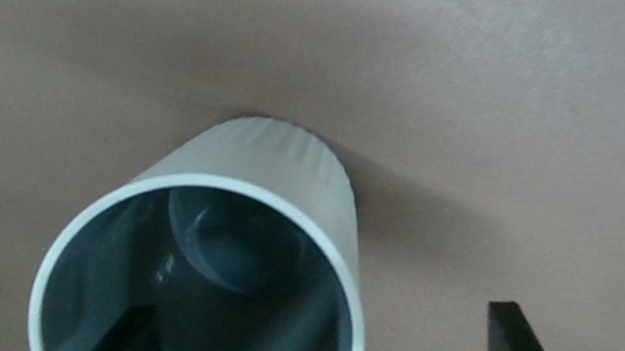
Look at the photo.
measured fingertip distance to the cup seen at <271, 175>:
0.044m
